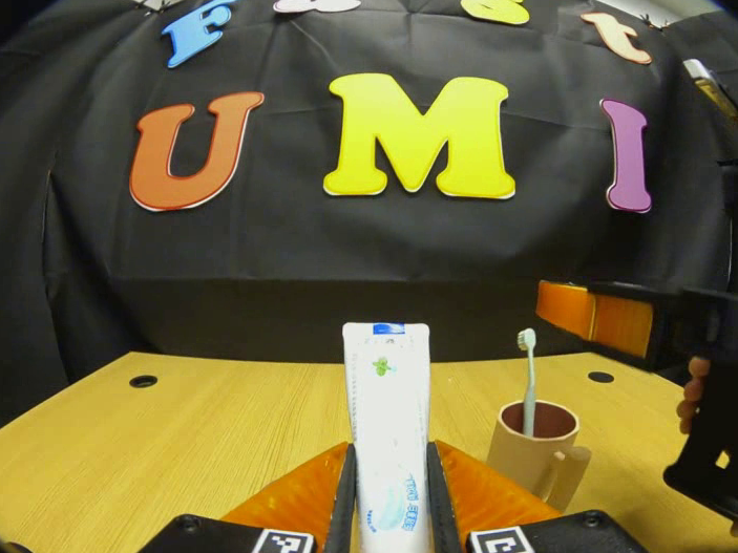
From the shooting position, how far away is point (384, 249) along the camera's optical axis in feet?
1.909

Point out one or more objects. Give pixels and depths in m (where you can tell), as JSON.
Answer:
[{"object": "toothbrush", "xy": [529, 380]}, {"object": "white toothpaste tube", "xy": [387, 427], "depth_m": 0.116}, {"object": "wooden desktop", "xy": [146, 459], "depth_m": 0.271}, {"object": "tan cup", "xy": [534, 453], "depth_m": 0.212}]

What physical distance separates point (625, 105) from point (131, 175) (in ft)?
3.727

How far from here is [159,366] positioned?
54.1 centimetres

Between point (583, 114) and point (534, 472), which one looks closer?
point (534, 472)

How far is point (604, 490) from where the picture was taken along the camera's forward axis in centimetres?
21.4

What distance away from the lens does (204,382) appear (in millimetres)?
495

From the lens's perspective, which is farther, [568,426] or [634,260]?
[634,260]

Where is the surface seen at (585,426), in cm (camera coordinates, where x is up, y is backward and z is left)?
(-23.0, -34.9, -29.8)

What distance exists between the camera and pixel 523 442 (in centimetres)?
21.9

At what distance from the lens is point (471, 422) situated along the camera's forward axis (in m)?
0.400

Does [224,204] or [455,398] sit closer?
[455,398]

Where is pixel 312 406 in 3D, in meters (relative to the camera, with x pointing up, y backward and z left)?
(-0.208, -0.440, 0.084)

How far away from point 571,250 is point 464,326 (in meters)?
0.279

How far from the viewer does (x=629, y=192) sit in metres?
0.561

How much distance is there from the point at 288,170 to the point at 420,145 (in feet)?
0.795

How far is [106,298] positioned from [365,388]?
709 mm

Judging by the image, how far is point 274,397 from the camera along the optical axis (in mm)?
464
